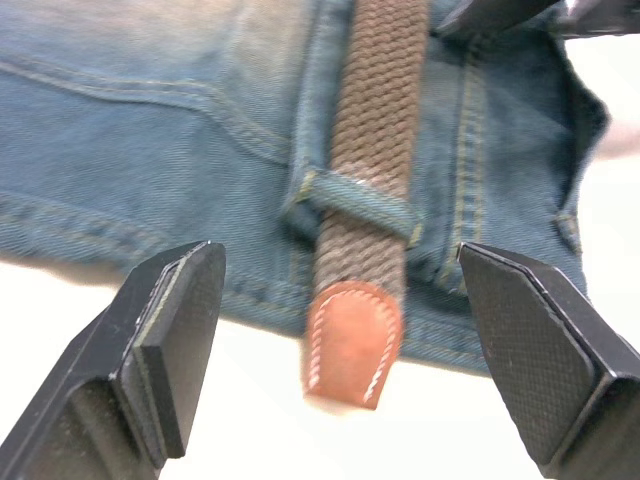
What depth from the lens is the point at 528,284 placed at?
71mm

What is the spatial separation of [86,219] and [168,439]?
11.6 cm

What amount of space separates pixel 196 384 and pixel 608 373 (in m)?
0.07

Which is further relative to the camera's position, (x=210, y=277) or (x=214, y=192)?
(x=214, y=192)

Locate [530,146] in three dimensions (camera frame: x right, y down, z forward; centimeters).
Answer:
(11.2, -4.9, 20.6)

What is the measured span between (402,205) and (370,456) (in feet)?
0.31

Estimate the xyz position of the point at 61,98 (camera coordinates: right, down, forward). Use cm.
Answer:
(-12.1, -6.6, 18.4)

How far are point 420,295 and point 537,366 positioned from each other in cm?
9.4

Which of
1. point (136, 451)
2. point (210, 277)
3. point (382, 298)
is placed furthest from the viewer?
point (382, 298)

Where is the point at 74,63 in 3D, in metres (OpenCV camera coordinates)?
(-0.122, -0.088, 0.194)

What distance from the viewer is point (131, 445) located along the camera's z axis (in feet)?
0.20

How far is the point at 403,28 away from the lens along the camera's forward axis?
19.5cm

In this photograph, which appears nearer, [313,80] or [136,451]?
[136,451]

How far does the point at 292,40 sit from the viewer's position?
20.8cm

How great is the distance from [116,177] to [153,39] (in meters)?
0.09

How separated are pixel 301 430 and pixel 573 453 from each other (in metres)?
0.10

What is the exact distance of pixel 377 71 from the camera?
18.3cm

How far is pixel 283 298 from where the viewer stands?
0.505ft

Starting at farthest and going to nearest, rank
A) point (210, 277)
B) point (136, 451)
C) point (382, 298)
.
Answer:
point (382, 298), point (210, 277), point (136, 451)

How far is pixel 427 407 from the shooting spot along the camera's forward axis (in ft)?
0.50

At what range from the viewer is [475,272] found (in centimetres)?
9.4

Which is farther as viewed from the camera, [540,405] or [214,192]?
[214,192]

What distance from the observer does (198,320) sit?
0.255 feet
